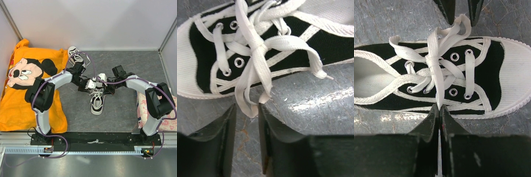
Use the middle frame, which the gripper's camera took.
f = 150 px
The distance from the fingertips to the knot @ (256, 46) is 7 cm.
